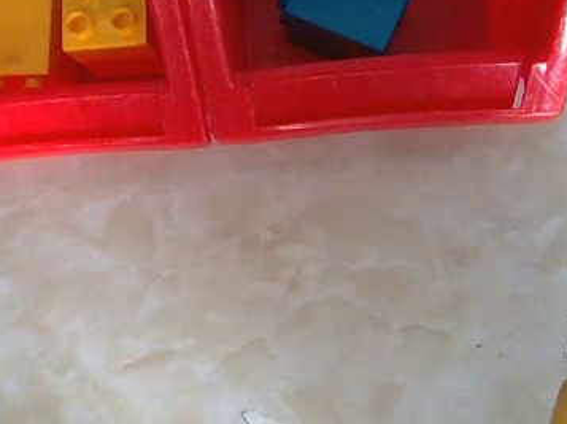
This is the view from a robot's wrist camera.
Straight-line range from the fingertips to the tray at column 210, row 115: 13 centimetres.
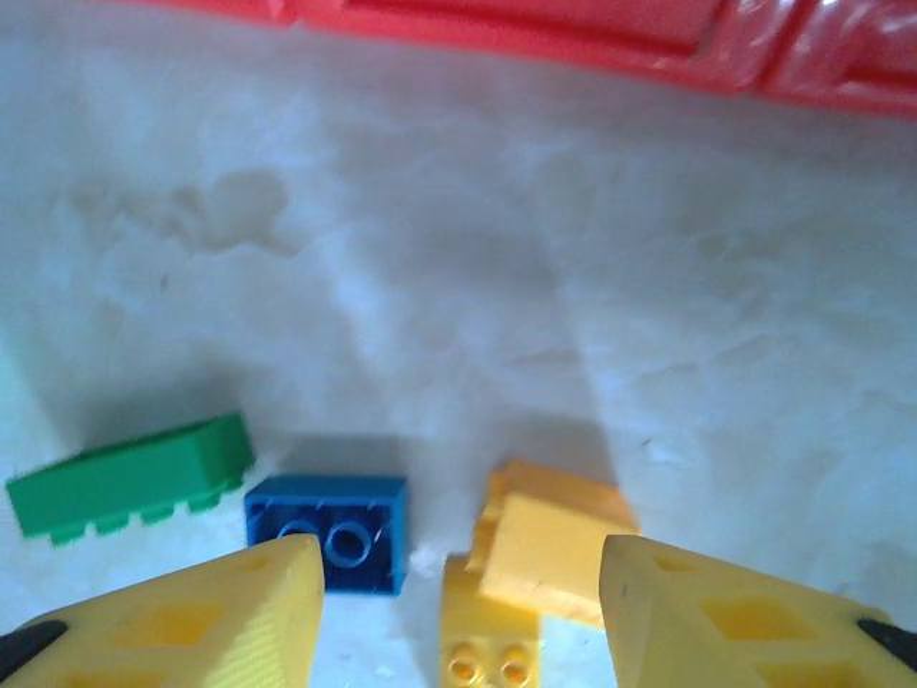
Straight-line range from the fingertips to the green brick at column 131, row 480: 12 centimetres.
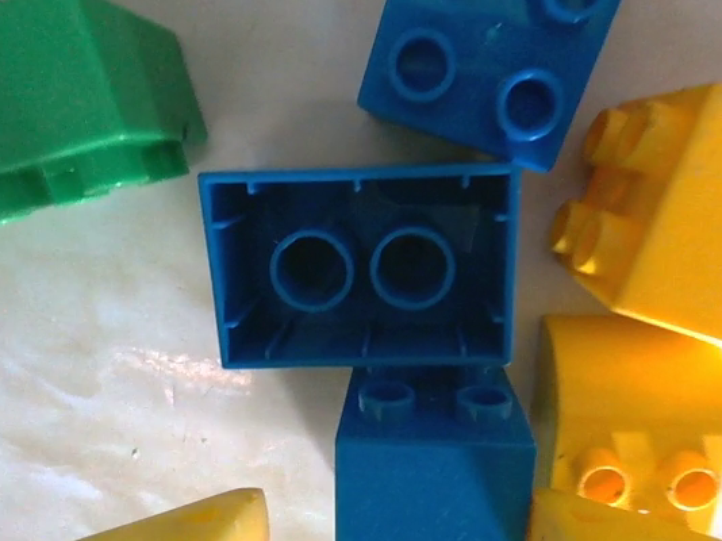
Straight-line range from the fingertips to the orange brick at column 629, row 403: 5 centimetres.
